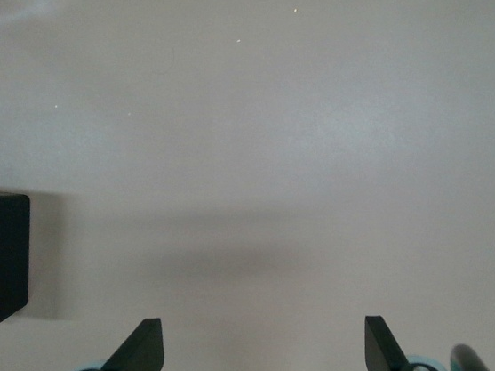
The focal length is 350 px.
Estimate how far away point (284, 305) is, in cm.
65.4
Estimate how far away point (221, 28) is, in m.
0.61
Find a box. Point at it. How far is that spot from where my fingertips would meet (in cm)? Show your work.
Where the fingertips would meet: pixel (264, 322), depth ≈ 16.4 cm
Box: pixel (11, 248), depth ≈ 60.2 cm
Forward = object depth - fingertip depth = 60.2 - 16.4 = 43.8 cm
Right of the fingertips ≈ -47.7 cm
Down from the fingertips ≈ 3.1 cm
Total distance = sqrt(forward^2 + right^2 + down^2) = sqrt(43.8^2 + (-47.7)^2 + 3.1^2) = 64.8 cm
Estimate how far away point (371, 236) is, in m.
0.64
